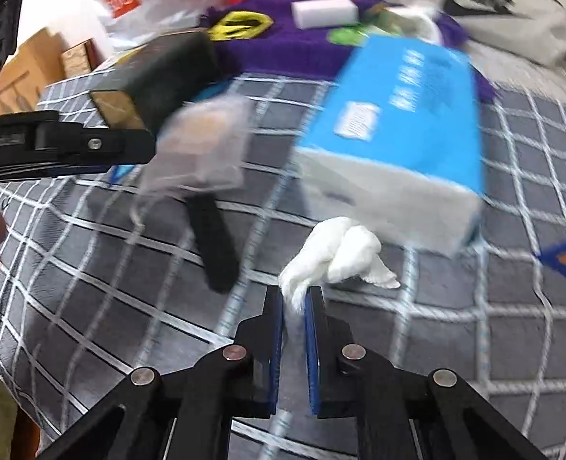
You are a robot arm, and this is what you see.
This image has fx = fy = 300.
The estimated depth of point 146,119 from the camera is 0.229 meters.
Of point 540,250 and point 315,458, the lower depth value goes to point 315,458.
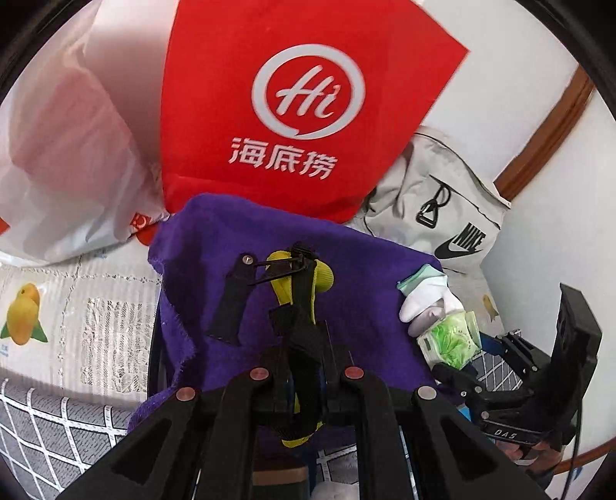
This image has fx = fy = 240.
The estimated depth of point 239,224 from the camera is 0.226 meters.
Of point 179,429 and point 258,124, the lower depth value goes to point 179,429.
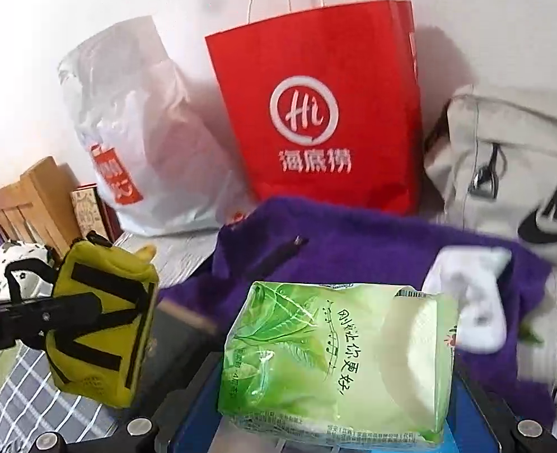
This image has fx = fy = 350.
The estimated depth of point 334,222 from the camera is 0.426 meters.
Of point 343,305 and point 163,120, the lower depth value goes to point 343,305.
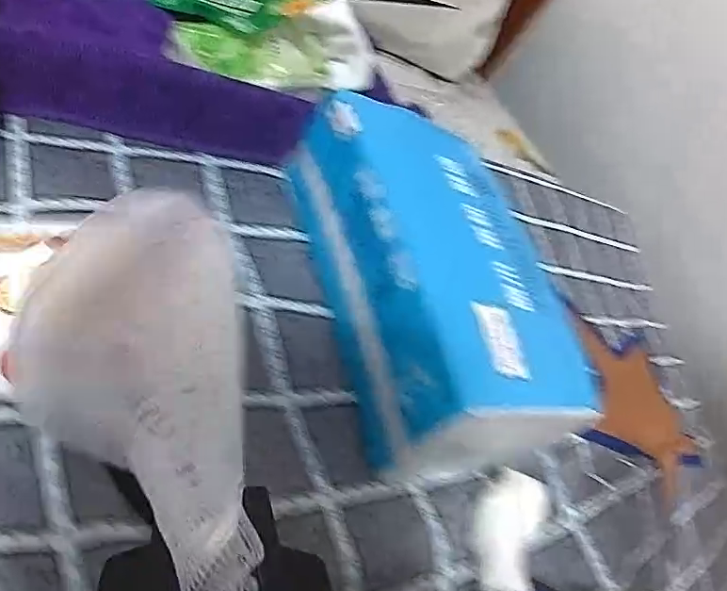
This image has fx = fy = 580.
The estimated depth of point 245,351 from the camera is 0.200 meters.
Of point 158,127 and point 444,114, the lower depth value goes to point 158,127.
